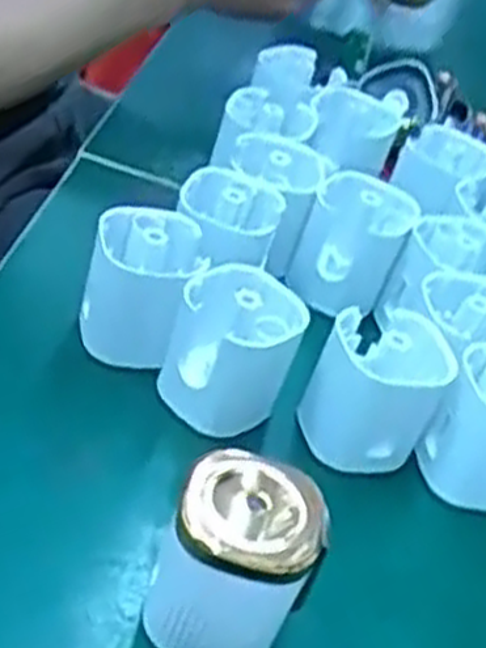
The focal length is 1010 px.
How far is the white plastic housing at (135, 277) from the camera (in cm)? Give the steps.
Edge pixels: (160, 208), (126, 369)
True span ≈ 8.6 cm
Span in the image = sqrt((160 - 126)^2 + (369 - 208)^2) = 165 px
Depth = focal length * true span / span in the image = 1010 * 8.6 / 165 = 52.6 cm
